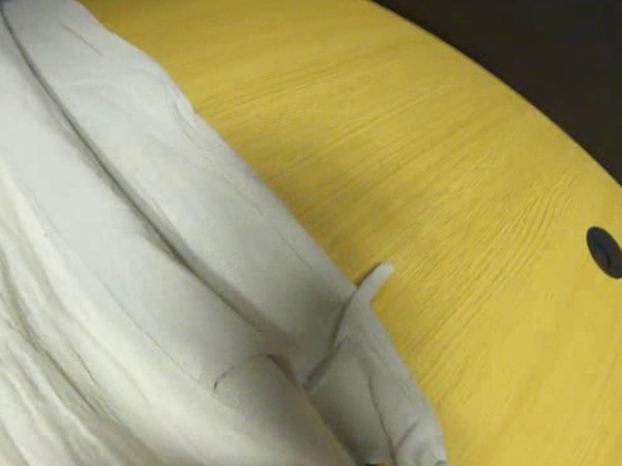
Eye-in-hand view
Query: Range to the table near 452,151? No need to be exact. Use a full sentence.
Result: The distance between the lens and the table near 452,151 is 31 centimetres.
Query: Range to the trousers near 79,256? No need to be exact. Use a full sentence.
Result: The distance between the lens and the trousers near 79,256 is 17 centimetres.
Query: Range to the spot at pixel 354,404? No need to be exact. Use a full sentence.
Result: The distance between the lens and the spot at pixel 354,404 is 17 centimetres.
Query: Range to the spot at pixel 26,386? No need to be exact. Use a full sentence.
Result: The distance between the lens and the spot at pixel 26,386 is 13 centimetres.
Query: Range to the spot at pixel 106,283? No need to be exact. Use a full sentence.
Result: The distance between the lens and the spot at pixel 106,283 is 16 centimetres.
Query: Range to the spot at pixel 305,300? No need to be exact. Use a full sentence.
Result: The distance between the lens and the spot at pixel 305,300 is 19 centimetres.
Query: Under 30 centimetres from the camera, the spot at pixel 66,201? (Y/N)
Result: Y
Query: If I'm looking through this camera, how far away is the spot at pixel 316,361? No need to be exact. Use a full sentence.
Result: From the viewpoint of this photo, the spot at pixel 316,361 is 18 centimetres away.
